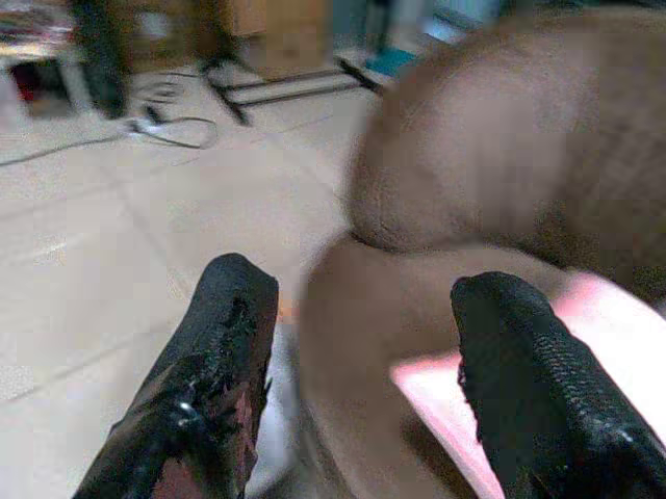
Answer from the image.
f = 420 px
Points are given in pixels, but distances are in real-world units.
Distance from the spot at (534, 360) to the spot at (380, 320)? 19.9 in.
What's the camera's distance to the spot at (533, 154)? 24.2 in.
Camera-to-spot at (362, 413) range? 19.1 in.
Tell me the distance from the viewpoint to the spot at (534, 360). 2.7 in.
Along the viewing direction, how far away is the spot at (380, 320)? 22.2 in.
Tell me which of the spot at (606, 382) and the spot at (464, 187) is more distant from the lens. The spot at (464, 187).
